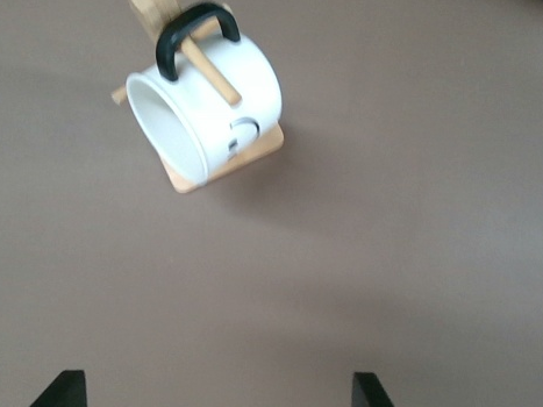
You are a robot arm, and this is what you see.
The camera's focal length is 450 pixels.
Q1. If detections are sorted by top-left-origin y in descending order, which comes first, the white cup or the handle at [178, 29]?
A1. The white cup

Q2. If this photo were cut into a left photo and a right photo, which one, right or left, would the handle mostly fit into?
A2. Left

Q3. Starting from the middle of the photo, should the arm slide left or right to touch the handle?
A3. Left

